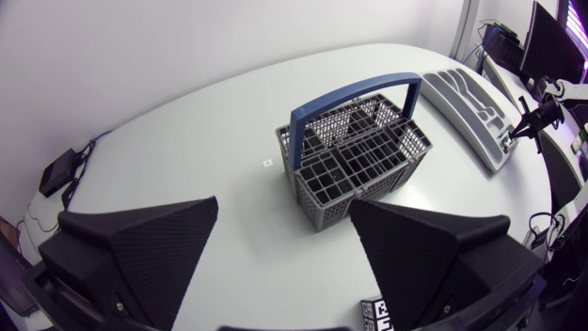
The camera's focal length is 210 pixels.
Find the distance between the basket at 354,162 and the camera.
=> 289 millimeters.
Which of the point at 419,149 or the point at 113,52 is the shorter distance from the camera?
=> The point at 419,149.
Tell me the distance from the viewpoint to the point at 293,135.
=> 234 millimeters.
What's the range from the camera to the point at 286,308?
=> 282 millimeters.
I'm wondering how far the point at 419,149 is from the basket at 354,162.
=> 114 millimeters.
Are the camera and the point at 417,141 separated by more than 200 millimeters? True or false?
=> True.
